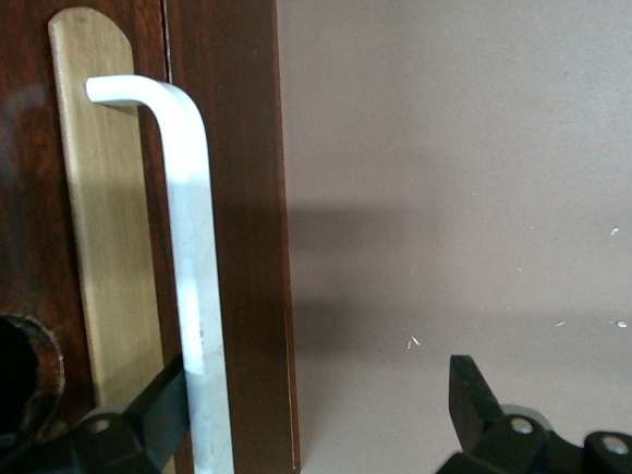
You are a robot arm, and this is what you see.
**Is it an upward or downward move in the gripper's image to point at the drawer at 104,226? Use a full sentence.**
Aiming the end effector at the drawer at 104,226 requires, in the camera image, a move up.

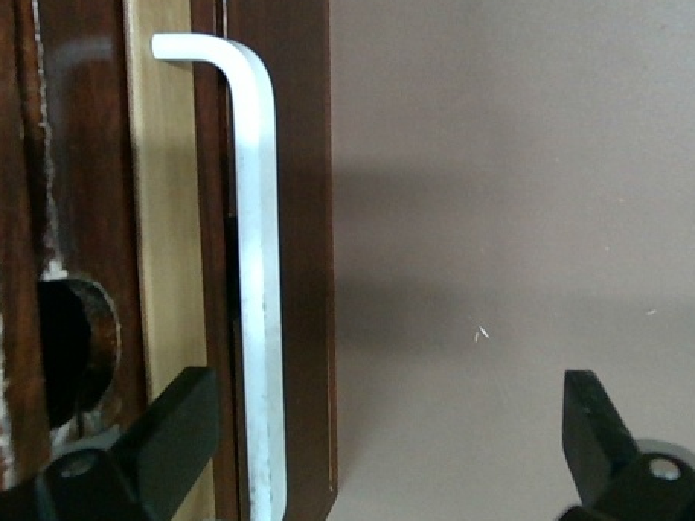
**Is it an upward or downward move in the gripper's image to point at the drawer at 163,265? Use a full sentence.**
Aiming the end effector at the drawer at 163,265 requires, in the camera image, a move up.

